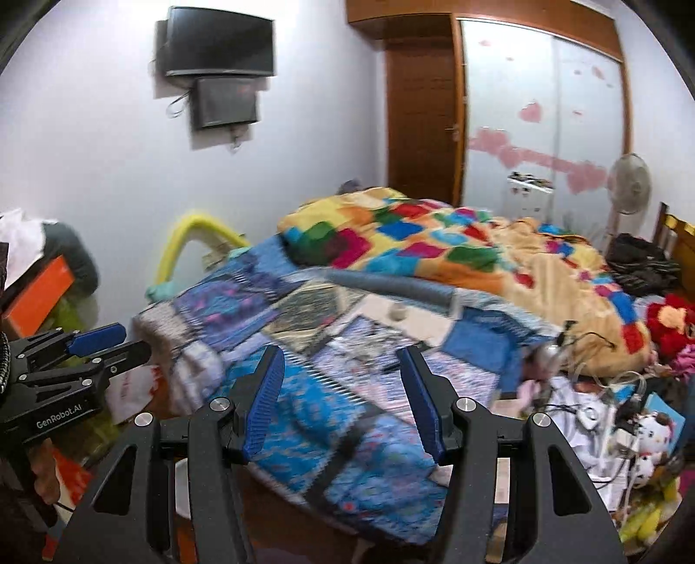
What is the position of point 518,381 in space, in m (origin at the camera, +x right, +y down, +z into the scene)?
(0.331, 0.174, 0.392)

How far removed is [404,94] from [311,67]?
1.213m

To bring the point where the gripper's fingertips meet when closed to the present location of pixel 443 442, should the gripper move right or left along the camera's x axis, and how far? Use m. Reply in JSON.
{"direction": "right", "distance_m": 0.028}

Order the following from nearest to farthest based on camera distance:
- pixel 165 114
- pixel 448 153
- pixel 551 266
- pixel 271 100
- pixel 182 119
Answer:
pixel 551 266 < pixel 165 114 < pixel 182 119 < pixel 271 100 < pixel 448 153

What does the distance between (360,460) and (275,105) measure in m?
1.789

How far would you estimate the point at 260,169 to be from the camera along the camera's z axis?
146.1cm

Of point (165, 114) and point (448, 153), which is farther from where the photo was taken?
point (448, 153)

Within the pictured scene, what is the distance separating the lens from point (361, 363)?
18.04 inches

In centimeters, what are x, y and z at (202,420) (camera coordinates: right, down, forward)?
(-4.1, 4.0, 6.6)

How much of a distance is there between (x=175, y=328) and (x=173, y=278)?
32.68 inches

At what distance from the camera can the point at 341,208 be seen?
97.6 cm

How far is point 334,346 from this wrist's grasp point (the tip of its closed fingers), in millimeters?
378

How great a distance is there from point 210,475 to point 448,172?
2.899 metres

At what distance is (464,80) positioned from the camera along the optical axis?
1418 mm

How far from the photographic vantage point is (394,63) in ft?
6.713

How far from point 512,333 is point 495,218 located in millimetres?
838

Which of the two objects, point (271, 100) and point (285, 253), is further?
point (271, 100)

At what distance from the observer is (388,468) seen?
313 millimetres

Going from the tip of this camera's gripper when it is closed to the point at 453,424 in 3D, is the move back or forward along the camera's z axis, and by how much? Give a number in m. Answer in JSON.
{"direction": "back", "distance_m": 0.060}

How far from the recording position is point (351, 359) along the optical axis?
468 mm

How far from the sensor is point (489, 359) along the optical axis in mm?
434

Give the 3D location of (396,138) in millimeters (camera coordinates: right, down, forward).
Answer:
(615, -1600, 2521)

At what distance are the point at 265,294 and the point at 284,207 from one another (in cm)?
126.4

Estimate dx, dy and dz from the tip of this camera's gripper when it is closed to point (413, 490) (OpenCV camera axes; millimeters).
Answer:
(103, 249, 155)

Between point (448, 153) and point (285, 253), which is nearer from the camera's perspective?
point (285, 253)

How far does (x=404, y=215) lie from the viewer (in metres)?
1.030

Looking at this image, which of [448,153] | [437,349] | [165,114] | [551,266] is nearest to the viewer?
[437,349]
